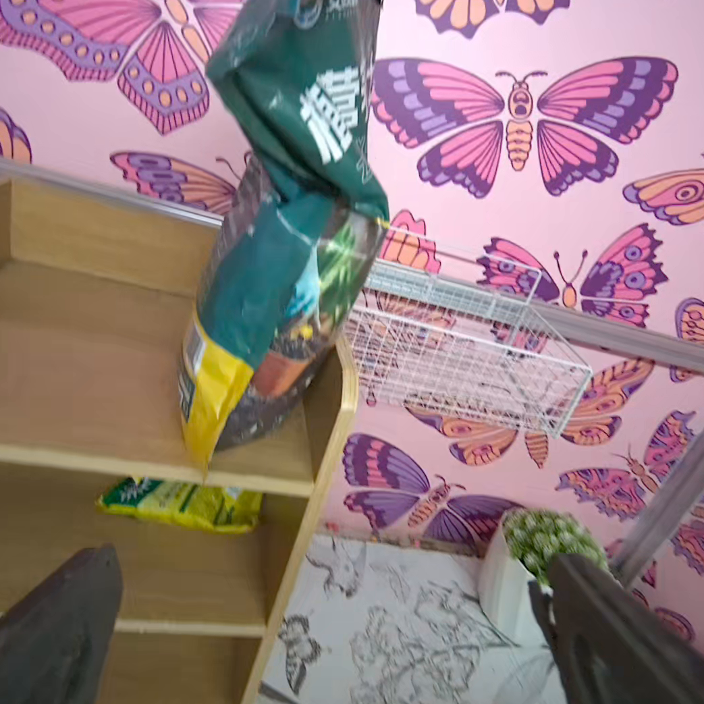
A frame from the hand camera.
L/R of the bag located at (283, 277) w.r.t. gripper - left
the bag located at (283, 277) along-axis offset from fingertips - 16.6 cm
